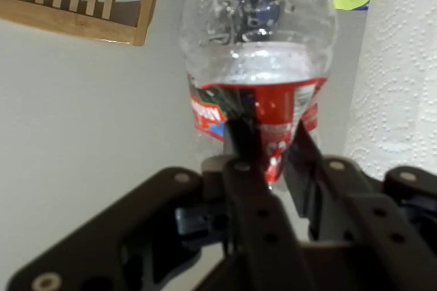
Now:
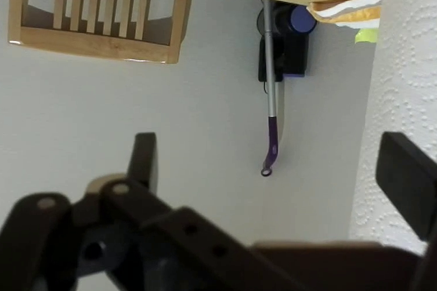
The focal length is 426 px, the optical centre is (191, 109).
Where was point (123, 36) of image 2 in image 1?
[90, 14]
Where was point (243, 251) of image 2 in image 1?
on the gripper
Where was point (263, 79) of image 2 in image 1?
hidden
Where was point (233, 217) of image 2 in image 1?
hidden
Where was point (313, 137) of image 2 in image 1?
hidden
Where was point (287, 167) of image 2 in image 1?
hidden
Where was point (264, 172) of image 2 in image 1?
hidden
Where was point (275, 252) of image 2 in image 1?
on the gripper
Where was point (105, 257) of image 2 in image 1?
on the gripper
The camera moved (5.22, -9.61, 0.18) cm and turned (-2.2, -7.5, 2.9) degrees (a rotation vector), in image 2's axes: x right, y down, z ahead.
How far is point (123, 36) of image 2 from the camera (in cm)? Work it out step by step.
Same point in image 1: (90, 14)
Lens distortion: small
Corrected for the turn = (90, 14) rotated by (2.2, 7.5, -2.9) degrees = (142, 3)
Parallax in y = 3 − 36 = -33 px
Pixels from centre = 3 − 109 = -106 px
Depth = (focal length × move down − pixels from centre × move ahead) ÷ parallax = (426 × (-9.61) − (-106) × 0.18) ÷ (-33) = (-4093.86 − (-19.08)) ÷ (-33) = -4074.78 ÷ (-33) = 123.5 cm
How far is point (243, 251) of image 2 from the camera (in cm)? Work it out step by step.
Same point in image 1: it moves with the camera, so can't triangulate
Depth ≈ 8.6 cm
